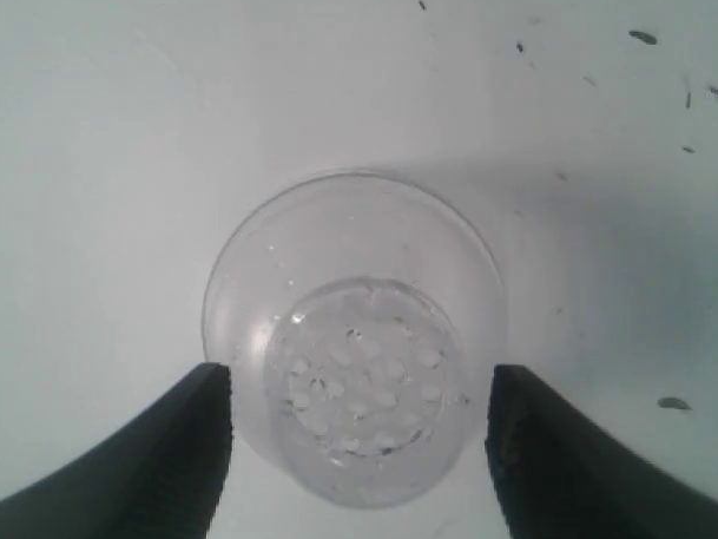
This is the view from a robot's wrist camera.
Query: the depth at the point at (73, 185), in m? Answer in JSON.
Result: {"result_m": 0.173}
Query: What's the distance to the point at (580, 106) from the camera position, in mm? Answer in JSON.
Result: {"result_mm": 174}
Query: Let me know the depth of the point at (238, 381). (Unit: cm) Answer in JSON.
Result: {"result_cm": 17.3}
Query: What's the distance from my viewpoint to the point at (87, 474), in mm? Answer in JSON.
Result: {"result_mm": 76}
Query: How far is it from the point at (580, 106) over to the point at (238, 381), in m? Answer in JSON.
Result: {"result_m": 0.130}
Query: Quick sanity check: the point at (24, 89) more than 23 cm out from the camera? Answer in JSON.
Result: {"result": false}
